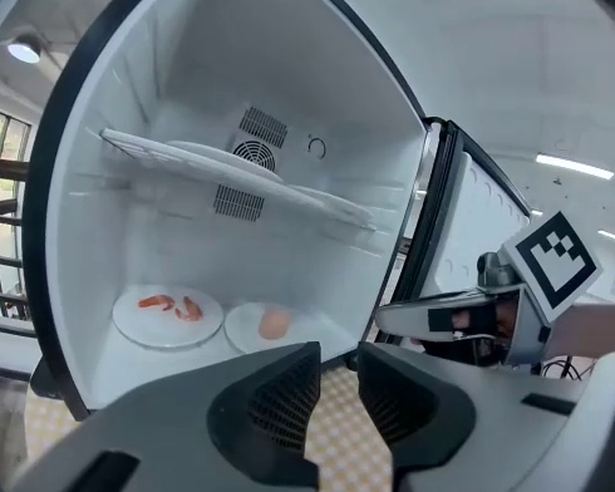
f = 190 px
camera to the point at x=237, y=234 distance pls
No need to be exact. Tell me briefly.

349 millimetres.

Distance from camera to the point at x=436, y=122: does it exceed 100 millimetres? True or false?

True

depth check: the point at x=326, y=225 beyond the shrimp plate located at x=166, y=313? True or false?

True

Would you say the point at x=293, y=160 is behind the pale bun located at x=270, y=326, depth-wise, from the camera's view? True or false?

True

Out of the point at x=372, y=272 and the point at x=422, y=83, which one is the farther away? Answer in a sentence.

I'd go with the point at x=422, y=83.

